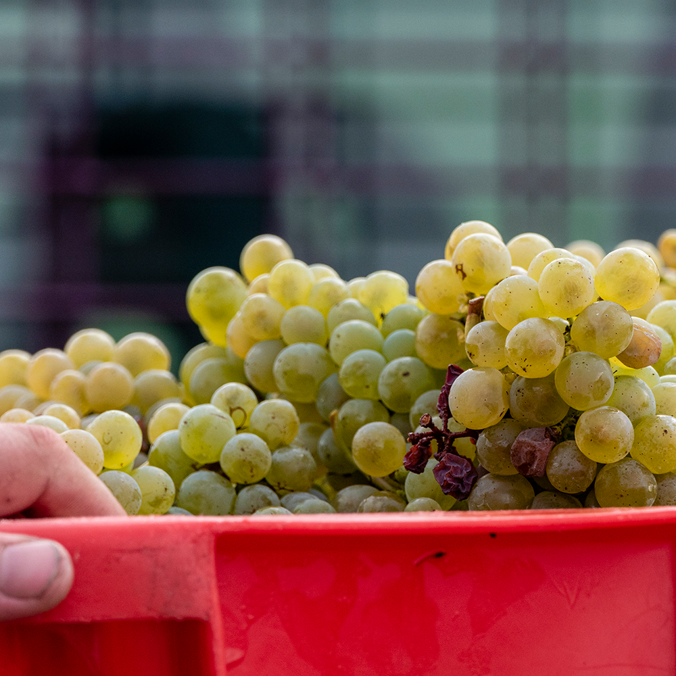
Compute the depth of the yellow-green grape at x=501, y=493 in camera coordinates. 0.250 meters
Give me the longest visible dimension of the yellow-green grape at x=501, y=493. 0.015 meters
